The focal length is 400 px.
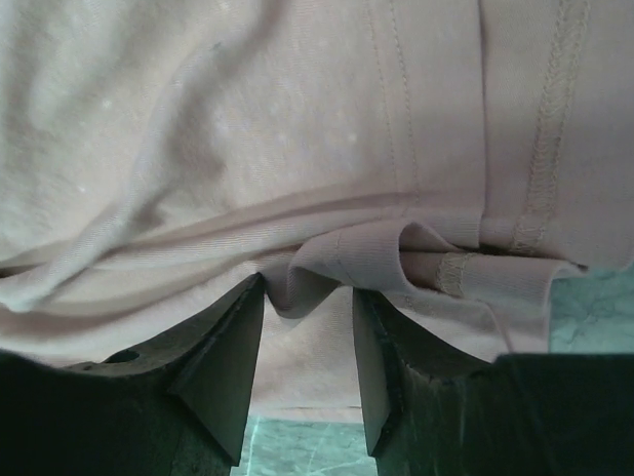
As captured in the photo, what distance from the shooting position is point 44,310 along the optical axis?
21.3cm

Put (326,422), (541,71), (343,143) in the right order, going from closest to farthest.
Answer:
(541,71), (343,143), (326,422)

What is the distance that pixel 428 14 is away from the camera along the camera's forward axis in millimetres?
103

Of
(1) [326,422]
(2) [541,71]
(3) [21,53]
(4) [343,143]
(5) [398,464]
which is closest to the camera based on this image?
(5) [398,464]

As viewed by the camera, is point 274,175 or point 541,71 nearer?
point 541,71

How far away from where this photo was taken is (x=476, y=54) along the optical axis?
0.10 m

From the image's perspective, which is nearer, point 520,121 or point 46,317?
point 520,121

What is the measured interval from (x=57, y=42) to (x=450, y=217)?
0.485 ft

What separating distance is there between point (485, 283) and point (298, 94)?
8.1 cm

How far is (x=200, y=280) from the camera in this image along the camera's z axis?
0.574 ft

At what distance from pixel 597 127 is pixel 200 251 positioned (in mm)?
135

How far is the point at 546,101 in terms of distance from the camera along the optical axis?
0.10 m

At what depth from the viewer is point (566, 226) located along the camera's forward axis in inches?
4.47

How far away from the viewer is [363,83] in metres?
0.12

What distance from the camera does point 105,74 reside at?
0.14 meters

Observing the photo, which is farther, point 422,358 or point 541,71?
point 541,71

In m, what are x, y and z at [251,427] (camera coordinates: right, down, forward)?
(-0.035, 0.103, 0.219)

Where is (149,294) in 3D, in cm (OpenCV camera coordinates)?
(-7.9, 2.7, 19.0)

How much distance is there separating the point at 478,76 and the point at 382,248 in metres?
0.05

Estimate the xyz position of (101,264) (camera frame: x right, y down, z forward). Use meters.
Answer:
(-0.096, 0.012, 0.178)

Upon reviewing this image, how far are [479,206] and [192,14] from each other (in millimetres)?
106

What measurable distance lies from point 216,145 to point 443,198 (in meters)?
0.08

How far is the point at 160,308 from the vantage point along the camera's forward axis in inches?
7.34
